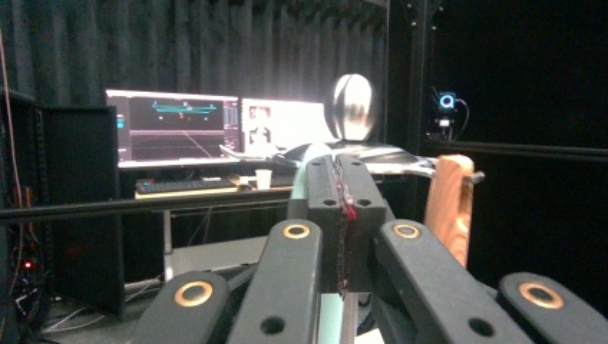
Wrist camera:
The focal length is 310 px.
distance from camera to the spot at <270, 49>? 2.070 meters.
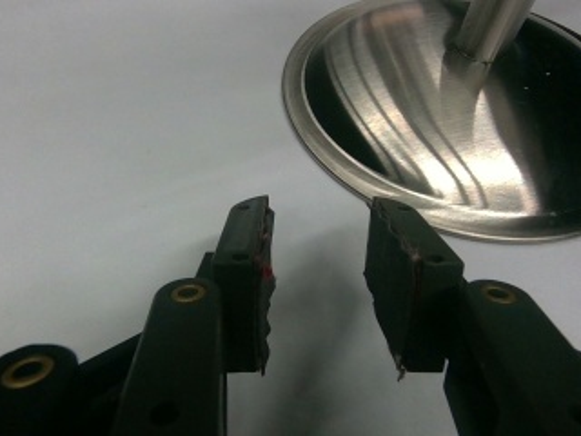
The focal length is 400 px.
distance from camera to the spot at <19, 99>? 0.162 meters.
